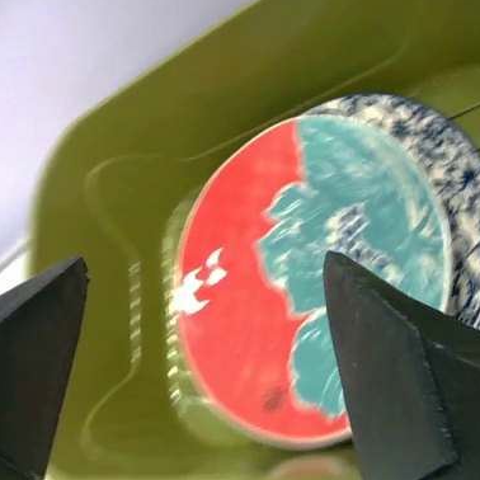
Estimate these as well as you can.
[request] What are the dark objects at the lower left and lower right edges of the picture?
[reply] the gripper's fingers
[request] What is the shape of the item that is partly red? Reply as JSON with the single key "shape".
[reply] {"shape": "round"}
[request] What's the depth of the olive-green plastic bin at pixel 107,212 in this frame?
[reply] 45.2 centimeters.
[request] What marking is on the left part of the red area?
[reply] small white shapes
